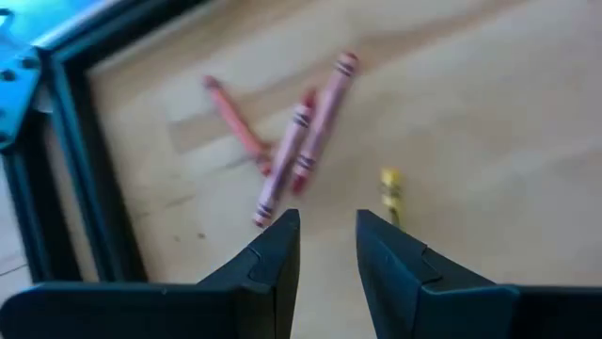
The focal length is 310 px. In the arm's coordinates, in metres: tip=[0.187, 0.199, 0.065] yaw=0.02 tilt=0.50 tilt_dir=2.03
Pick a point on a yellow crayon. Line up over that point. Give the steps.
Yellow crayon: at (391, 178)
Where the gripper would land: (349, 215)
Error right in the image ≈ 0.025 m
Error up in the image ≈ 0.022 m
Image right, in the arm's axes = (cos(yaw), sin(yaw)) = (cos(0.02), sin(0.02)) = (1.000, 0.020)
Image up, in the arm's axes = (-sin(yaw), cos(yaw)) = (-0.020, 1.000)
Move = error right × image right + error up × image up = 0.025 × (1.000, 0.020) + 0.022 × (-0.020, 1.000) = (0.025, 0.022) m
Target = tip + move = (0.187, 0.199) + (0.025, 0.022) = (0.212, 0.221) m
Distance to move = √(0.025² + 0.022²) = 0.033 m
Lined up already (within 0.02 m)? 0.033 ≥ 0.02, so no
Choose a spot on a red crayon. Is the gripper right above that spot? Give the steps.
Red crayon: at (254, 145)
Where the gripper would land: (349, 215)
Error right in the image ≈ -0.060 m
Error up in the image ≈ 0.045 m
Image right, in the arm's axes = (cos(yaw), sin(yaw)) = (cos(0.02), sin(0.02)) = (1.000, 0.020)
Image up, in the arm's axes = (-sin(yaw), cos(yaw)) = (-0.020, 1.000)
Move = error right × image right + error up × image up = -0.060 × (1.000, 0.020) + 0.045 × (-0.020, 1.000) = (-0.061, 0.044) m
Target = tip + move = (0.187, 0.199) + (-0.061, 0.044) = (0.126, 0.243) m
Distance to move = √((-0.061)² + 0.044²) = 0.075 m
Lined up (within 0.02 m)? 0.075 ≥ 0.02, so no
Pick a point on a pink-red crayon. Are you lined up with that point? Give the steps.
Pink-red crayon: at (340, 81)
Where the gripper would land: (349, 215)
Error right in the image ≈ -0.003 m
Error up in the image ≈ 0.083 m
Image right, in the arm's axes = (cos(yaw), sin(yaw)) = (cos(0.02), sin(0.02)) = (1.000, 0.020)
Image up, in the arm's axes = (-sin(yaw), cos(yaw)) = (-0.020, 1.000)
Move = error right × image right + error up × image up = -0.003 × (1.000, 0.020) + 0.083 × (-0.020, 1.000) = (-0.005, 0.083) m
Target = tip + move = (0.187, 0.199) + (-0.005, 0.083) = (0.182, 0.282) m
Distance to move = √((-0.005)² + 0.083²) = 0.083 m
Lined up (within 0.02 m)? 0.083 ≥ 0.02, so no
